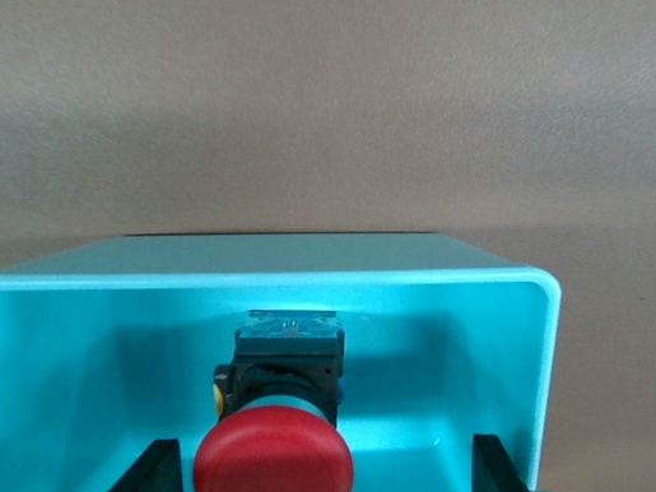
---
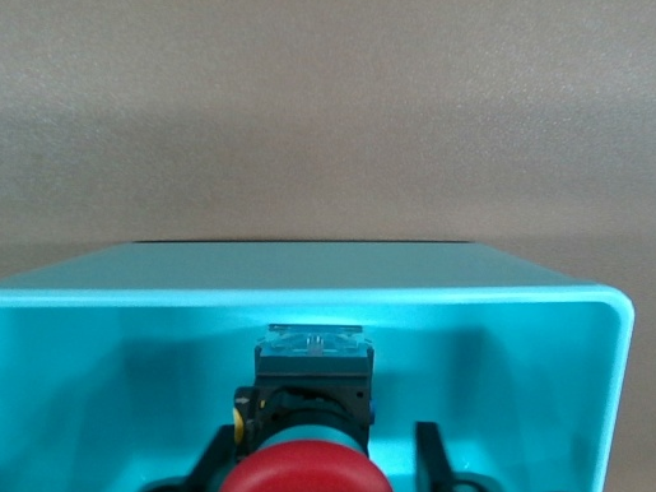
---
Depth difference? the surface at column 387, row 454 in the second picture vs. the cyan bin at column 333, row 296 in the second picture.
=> 0.086 metres.
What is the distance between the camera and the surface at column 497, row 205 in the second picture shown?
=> 0.168 metres.
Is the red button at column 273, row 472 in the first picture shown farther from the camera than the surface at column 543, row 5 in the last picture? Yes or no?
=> No.
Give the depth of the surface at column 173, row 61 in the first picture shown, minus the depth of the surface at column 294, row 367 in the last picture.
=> 0.032 metres.
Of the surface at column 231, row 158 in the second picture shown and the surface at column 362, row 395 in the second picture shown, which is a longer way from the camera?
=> The surface at column 231, row 158 in the second picture shown.
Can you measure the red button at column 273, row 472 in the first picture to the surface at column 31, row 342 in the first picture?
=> 0.080 metres.
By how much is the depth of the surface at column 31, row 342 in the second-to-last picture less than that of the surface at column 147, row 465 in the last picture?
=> 0.044 metres.
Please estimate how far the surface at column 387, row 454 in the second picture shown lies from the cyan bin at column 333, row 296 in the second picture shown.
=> 0.114 metres.
